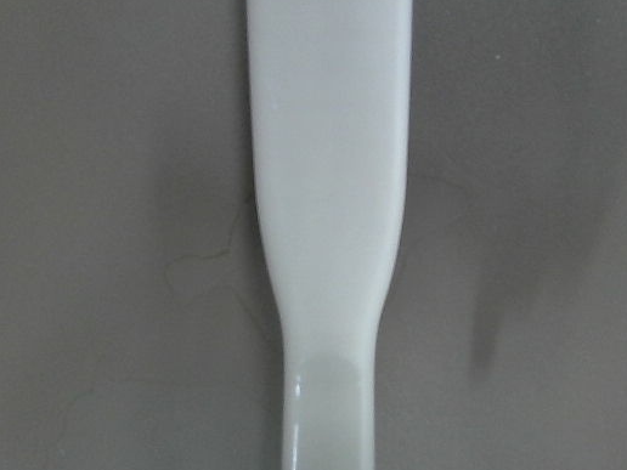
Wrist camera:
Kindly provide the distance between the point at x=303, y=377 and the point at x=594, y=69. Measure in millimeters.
139
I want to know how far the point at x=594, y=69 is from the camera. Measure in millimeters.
183
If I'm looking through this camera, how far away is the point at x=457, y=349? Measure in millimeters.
202
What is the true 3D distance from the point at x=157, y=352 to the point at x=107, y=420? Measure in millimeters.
34
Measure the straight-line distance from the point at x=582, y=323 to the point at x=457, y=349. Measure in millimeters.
46
